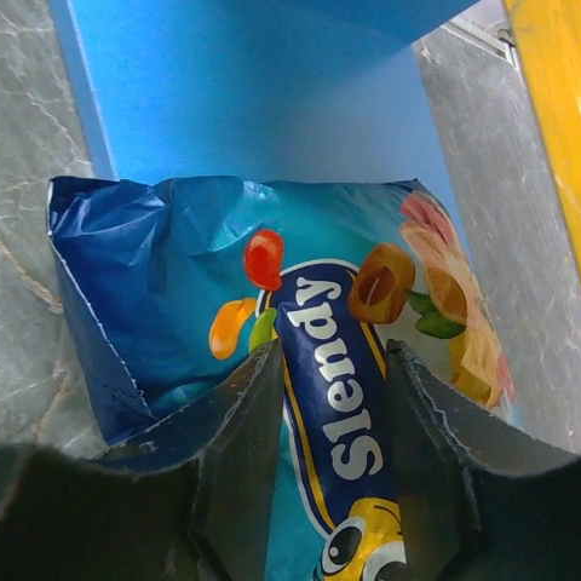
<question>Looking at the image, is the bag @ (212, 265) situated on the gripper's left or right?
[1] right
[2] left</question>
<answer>[2]</answer>
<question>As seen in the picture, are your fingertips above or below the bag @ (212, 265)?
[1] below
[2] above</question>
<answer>[1]</answer>
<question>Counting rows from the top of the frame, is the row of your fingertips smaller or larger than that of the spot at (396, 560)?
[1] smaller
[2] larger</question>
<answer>[1]</answer>
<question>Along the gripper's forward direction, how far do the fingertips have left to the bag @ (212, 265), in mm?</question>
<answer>10 mm</answer>
